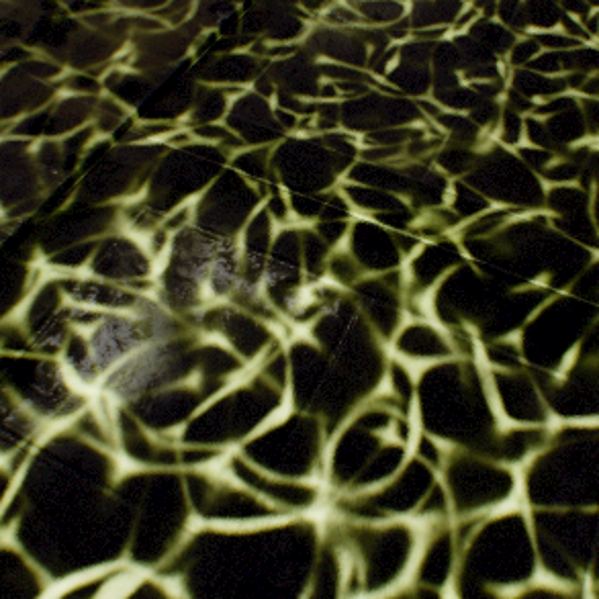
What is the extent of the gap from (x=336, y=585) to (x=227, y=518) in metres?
0.74

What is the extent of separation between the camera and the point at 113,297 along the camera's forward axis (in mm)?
4913

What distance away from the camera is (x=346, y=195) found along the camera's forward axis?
521 centimetres

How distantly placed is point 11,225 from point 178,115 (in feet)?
5.57

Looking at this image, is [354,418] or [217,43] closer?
[354,418]

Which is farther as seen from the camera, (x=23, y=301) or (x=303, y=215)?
(x=303, y=215)

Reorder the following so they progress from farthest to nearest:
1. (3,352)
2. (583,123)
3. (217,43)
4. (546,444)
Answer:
1. (217,43)
2. (583,123)
3. (3,352)
4. (546,444)

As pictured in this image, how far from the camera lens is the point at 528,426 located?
170 inches

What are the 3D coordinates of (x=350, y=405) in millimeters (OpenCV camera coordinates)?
(352, 681, 4469)

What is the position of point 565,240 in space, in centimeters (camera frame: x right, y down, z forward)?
(207, -47, 494)

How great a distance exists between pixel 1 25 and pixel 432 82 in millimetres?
4044

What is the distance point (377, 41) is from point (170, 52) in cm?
212

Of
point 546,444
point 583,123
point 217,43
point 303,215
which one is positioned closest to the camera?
point 546,444

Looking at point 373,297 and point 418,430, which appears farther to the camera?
point 373,297

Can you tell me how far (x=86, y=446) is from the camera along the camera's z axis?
4399 mm

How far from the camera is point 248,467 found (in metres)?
4.30

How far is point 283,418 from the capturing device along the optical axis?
14.6ft

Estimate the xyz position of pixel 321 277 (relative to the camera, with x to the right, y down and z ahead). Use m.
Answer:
(0.18, -0.19, 4.87)

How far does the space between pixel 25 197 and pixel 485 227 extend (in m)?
3.58

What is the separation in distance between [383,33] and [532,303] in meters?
3.55

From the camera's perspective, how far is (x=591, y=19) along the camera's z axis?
21.8 ft

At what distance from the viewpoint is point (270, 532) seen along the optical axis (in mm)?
4090

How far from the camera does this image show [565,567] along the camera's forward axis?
3.84 meters
